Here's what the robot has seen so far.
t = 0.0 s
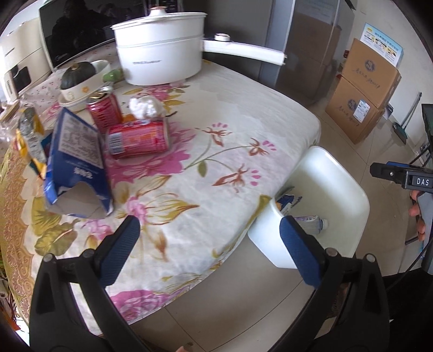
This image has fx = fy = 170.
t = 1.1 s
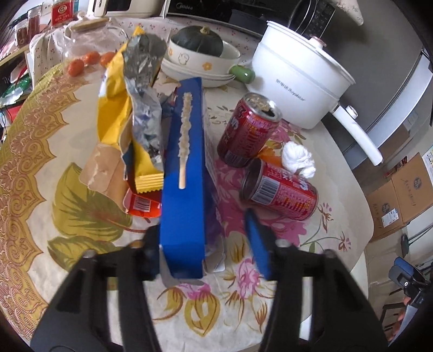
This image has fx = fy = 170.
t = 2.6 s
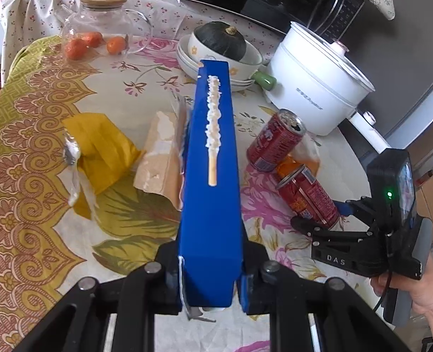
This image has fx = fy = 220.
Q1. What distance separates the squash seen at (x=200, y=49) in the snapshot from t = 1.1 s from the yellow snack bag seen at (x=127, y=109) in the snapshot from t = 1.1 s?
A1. approximately 23.2 cm

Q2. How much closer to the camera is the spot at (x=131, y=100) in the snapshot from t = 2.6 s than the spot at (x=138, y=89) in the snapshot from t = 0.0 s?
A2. 5.3 cm

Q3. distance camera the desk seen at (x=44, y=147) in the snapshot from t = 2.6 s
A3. approximately 19.6 cm

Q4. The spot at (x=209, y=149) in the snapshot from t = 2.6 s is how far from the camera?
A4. approximately 10.6 cm

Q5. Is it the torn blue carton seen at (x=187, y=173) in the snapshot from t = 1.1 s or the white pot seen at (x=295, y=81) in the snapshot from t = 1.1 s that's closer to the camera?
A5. the torn blue carton

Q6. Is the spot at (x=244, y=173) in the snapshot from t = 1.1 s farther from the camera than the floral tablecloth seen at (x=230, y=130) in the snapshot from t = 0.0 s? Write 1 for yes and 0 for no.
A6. 0

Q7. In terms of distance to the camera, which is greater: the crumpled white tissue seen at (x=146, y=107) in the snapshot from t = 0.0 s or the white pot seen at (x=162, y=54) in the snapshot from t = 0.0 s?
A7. the white pot

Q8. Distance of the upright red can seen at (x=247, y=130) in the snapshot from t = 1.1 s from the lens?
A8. approximately 16.3 cm

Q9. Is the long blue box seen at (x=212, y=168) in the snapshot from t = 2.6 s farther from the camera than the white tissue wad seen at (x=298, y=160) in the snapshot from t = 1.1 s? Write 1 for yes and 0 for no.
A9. 0

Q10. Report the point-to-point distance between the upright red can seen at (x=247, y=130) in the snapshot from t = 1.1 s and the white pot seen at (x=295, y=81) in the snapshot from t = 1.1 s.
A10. approximately 17.8 cm

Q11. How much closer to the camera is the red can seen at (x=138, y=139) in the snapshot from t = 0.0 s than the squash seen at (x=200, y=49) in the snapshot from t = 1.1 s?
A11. 4.0 cm

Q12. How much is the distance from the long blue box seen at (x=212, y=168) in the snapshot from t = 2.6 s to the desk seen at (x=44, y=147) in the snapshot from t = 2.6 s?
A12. approximately 22.5 cm

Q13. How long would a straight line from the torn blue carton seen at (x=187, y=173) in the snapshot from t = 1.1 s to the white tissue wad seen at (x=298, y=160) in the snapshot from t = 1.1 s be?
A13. approximately 13.7 cm

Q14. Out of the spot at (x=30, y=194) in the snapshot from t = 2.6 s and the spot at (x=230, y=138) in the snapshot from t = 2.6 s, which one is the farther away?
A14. the spot at (x=30, y=194) in the snapshot from t = 2.6 s

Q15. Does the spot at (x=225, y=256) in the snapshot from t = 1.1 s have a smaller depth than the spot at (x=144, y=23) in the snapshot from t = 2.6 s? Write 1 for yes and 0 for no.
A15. 1

